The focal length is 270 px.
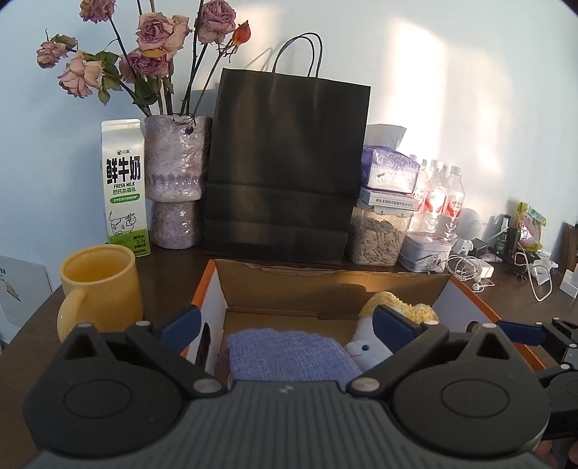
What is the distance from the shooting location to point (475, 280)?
474 mm

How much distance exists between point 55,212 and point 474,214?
1.090 metres

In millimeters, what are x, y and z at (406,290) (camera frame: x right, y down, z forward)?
(162, 68, 338)

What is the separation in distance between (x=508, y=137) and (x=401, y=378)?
84.8 centimetres

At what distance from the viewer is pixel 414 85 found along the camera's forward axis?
0.489 meters

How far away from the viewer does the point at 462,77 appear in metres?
0.479

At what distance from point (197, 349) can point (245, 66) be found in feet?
1.672

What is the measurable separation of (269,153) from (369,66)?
30.9 centimetres

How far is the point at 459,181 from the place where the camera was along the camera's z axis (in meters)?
0.548

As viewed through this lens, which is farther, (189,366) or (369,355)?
(369,355)

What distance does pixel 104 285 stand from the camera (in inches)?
8.60

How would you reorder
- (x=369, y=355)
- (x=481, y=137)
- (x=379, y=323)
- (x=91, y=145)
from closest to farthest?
(x=379, y=323), (x=369, y=355), (x=91, y=145), (x=481, y=137)

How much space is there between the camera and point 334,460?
0.119 feet

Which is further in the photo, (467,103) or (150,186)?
(467,103)

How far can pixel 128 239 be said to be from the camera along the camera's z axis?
399 mm

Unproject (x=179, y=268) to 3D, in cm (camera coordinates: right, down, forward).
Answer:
(-17.4, 4.5, 41.1)

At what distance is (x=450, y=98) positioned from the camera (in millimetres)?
501

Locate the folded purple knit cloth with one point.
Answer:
(289, 351)

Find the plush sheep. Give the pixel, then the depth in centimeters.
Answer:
(364, 351), 22.8 centimeters
